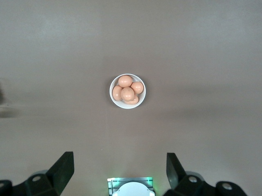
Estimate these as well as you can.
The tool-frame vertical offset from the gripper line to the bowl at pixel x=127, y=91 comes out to 4.2 centimeters up.
